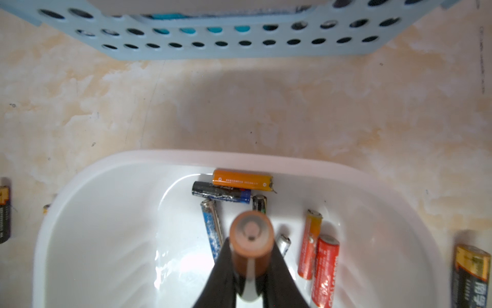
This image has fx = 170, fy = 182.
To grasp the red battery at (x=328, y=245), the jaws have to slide right.
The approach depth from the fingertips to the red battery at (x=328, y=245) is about 1.7 centimetres.
